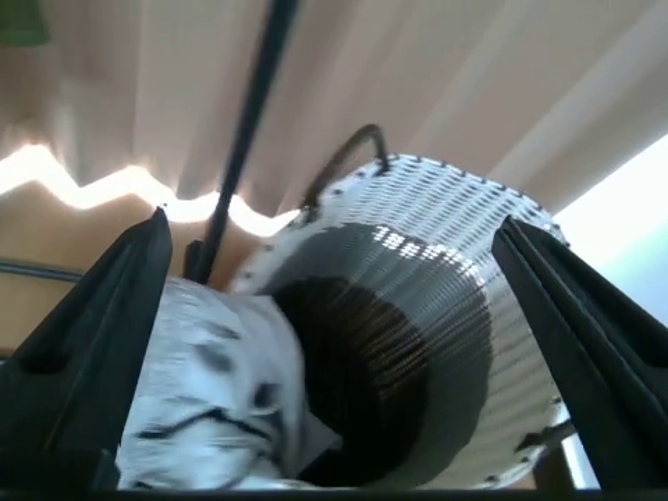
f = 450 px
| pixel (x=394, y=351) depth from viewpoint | 30 inches |
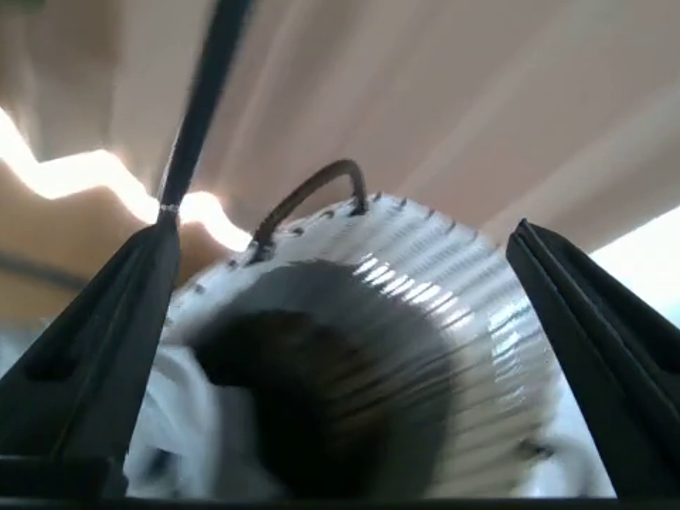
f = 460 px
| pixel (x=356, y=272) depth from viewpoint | 23 inches |
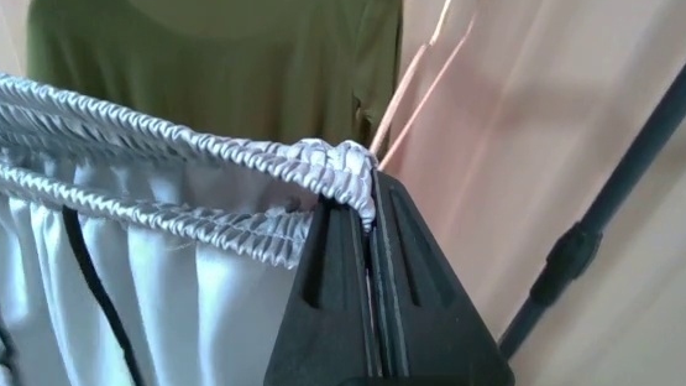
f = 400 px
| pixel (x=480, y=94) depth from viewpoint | 21 inches |
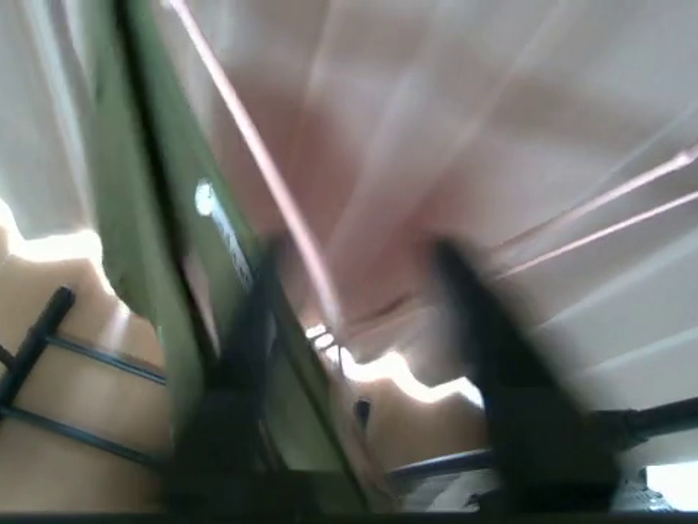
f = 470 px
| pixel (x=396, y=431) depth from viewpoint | 42 inches |
